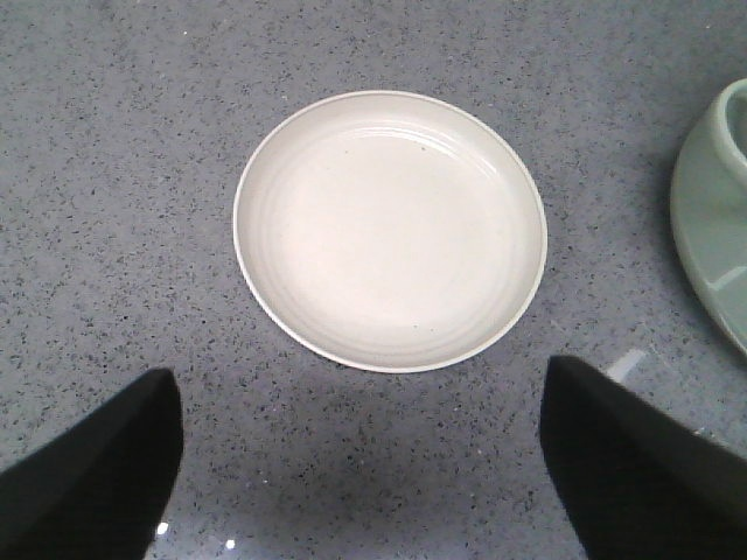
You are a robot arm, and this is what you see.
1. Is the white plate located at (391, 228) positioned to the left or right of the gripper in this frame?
Should be right.
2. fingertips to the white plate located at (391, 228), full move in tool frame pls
You'd move 0.025 m to the right, 0.050 m down and 0.256 m forward.
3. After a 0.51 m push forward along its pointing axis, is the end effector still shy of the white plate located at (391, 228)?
no
